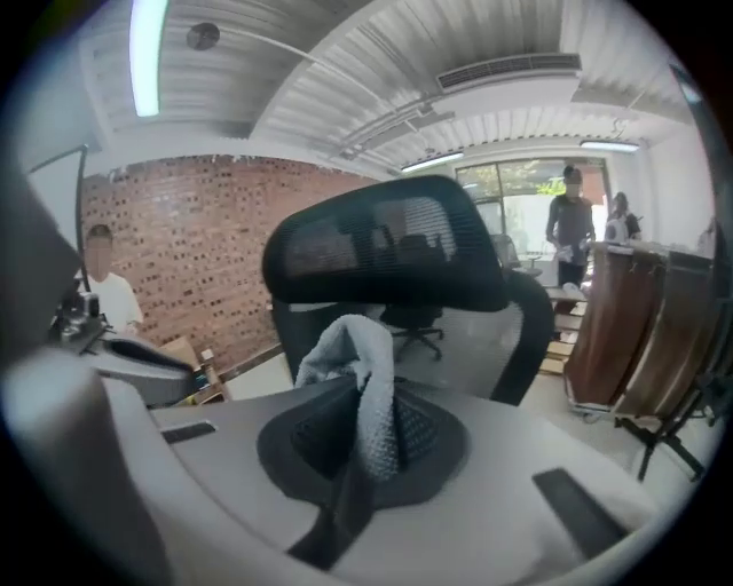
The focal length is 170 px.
Operator: Estimate the real-world distance between the spot at pixel (490, 164) and the spot at pixel (307, 219).
Robot: About 4.15 metres, straight-line.
Operator: The spot at pixel (263, 219) is further than the spot at pixel (307, 219) by how much?
Robot: Roughly 1.44 metres.
Operator: Compared to the spot at pixel (246, 228), how much farther from the lens is the spot at pixel (489, 168)?
Robot: Close to 1.03 metres.
Operator: How far apart, point to point, are the spot at pixel (489, 168) and the spot at pixel (263, 219)?
Robot: It comes to 4.02 metres.
Operator: Along the viewing direction, how far away is the spot at pixel (218, 318)?
Robot: Maybe 1.38 metres.
